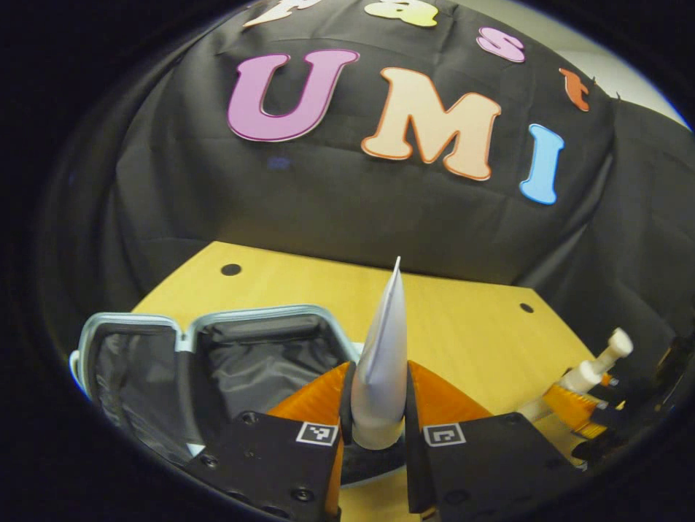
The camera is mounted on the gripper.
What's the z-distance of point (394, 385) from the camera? 9.2 cm
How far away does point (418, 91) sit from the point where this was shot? 38.8 cm
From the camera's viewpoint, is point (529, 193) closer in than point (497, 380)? No
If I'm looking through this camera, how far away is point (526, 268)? 59.2 cm
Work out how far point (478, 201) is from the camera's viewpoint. 51.9 cm
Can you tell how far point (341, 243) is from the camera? 60.3 cm
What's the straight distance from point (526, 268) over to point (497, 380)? 47.8 cm
